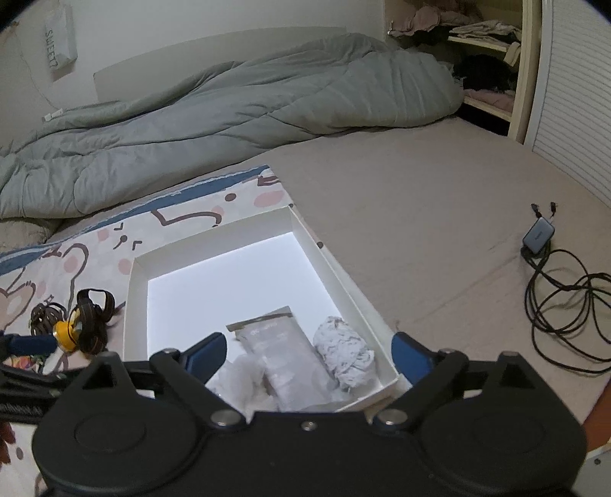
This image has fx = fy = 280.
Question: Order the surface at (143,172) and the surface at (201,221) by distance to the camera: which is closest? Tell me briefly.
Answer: the surface at (201,221)

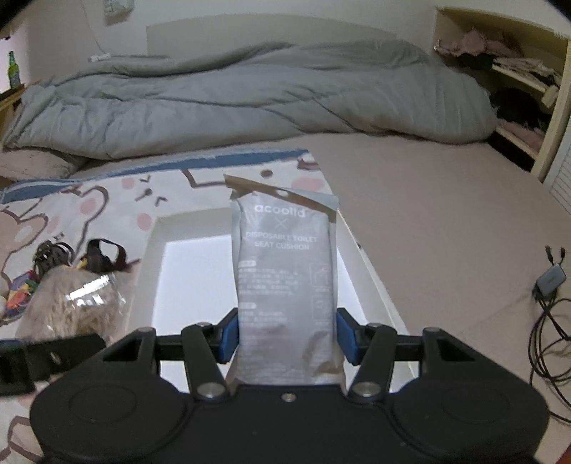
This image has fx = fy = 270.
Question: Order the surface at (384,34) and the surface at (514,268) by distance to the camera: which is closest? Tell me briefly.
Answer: the surface at (514,268)

